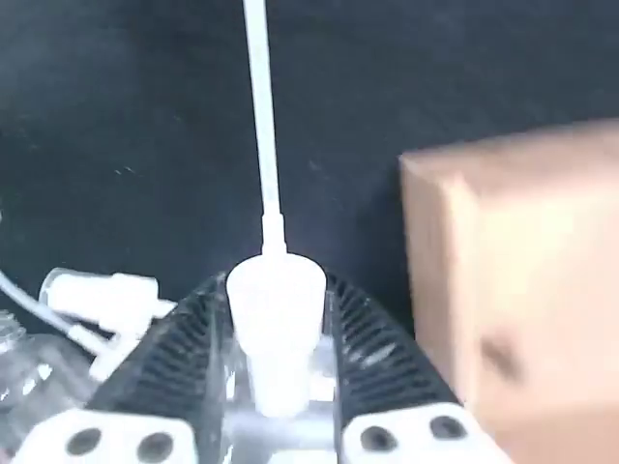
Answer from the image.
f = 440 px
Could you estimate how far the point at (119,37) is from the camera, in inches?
6.6
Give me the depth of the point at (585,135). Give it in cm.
18.7
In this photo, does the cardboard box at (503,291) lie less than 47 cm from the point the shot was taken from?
Yep
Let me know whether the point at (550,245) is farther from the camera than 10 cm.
Yep
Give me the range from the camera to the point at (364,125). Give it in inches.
7.2
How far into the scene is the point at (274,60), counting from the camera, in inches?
6.8
